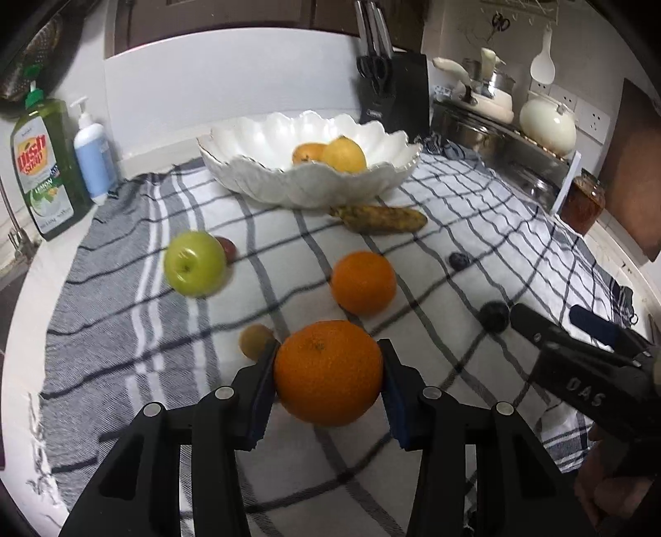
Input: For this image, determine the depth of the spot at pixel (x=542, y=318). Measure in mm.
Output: 113 mm
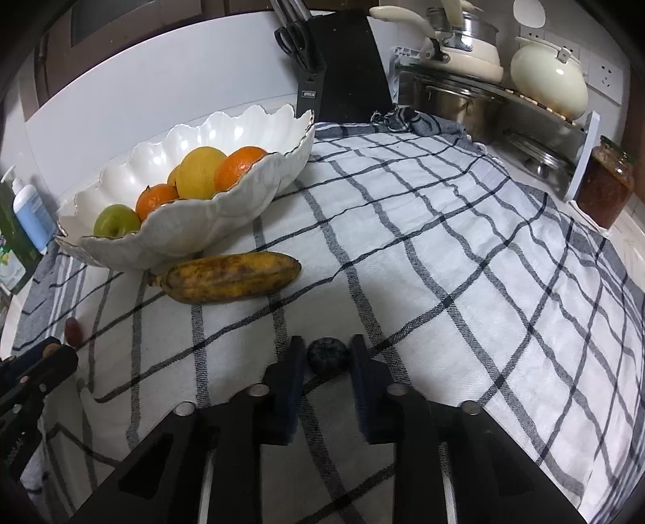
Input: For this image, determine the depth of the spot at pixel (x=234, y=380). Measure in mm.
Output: 118 mm
